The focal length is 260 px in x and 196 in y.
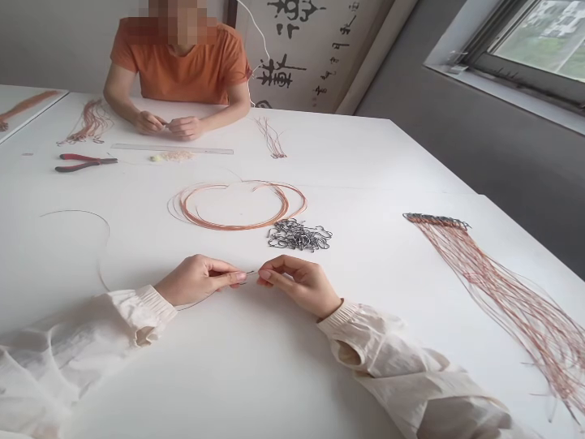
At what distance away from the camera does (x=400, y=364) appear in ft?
1.03

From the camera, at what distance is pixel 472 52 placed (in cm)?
119.2

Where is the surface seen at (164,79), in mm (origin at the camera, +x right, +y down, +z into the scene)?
(-400, -584, 756)

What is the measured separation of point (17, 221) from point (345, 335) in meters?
0.56

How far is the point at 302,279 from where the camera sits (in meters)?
0.36

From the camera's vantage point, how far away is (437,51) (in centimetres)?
120.7

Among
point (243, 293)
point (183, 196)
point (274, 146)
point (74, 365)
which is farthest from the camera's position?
point (274, 146)

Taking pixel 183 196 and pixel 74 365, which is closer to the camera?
pixel 74 365

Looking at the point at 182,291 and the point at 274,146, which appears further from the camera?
the point at 274,146

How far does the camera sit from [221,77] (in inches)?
31.05

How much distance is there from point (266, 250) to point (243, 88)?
2.421 ft

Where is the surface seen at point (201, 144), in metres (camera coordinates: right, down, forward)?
(-0.250, -0.273, 0.675)

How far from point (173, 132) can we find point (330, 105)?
1450mm

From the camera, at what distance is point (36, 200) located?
39.5cm

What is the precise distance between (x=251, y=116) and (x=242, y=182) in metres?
0.47

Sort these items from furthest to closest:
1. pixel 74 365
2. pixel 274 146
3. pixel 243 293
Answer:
pixel 274 146 → pixel 243 293 → pixel 74 365

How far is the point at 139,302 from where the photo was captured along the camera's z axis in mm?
256

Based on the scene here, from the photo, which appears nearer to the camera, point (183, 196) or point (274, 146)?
point (183, 196)

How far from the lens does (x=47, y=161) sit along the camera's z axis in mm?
483

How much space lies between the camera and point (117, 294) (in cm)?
25.6

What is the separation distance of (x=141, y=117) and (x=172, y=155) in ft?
0.51

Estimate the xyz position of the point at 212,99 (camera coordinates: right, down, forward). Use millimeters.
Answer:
(-282, -554, 871)

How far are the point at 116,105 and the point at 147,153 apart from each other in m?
0.30
